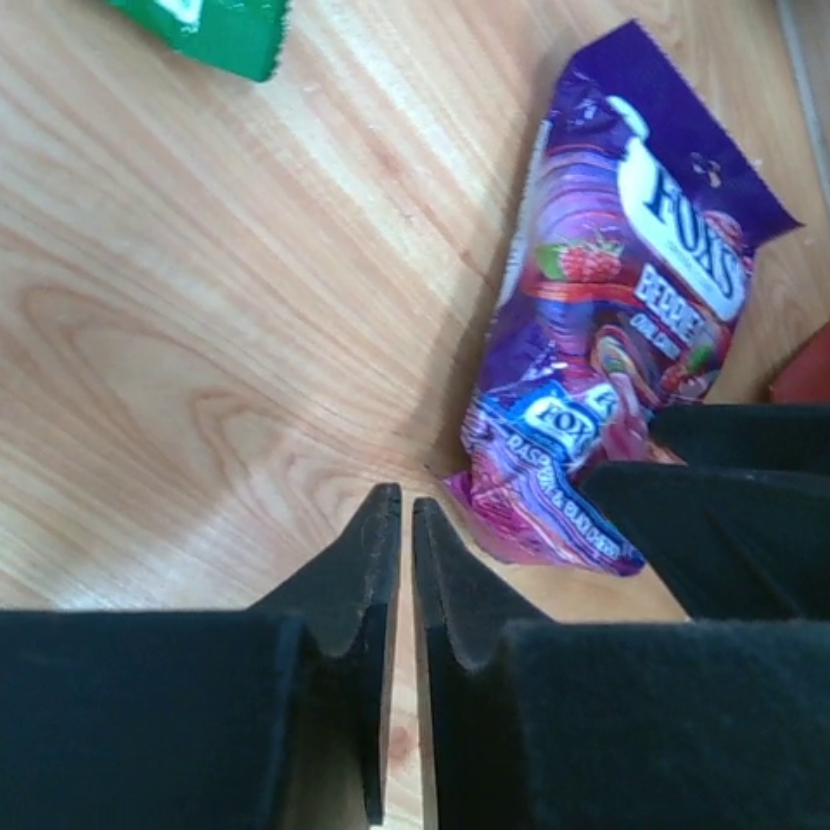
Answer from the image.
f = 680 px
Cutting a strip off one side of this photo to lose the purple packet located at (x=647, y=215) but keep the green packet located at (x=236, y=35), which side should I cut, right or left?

right

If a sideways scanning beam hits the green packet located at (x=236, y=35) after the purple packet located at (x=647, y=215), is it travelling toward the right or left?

left

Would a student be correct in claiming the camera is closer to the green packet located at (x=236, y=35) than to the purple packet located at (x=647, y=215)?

yes

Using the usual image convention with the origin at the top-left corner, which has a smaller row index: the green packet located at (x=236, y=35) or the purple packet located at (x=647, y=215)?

the green packet

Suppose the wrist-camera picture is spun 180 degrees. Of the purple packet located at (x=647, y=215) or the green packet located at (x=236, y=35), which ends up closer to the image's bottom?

the green packet

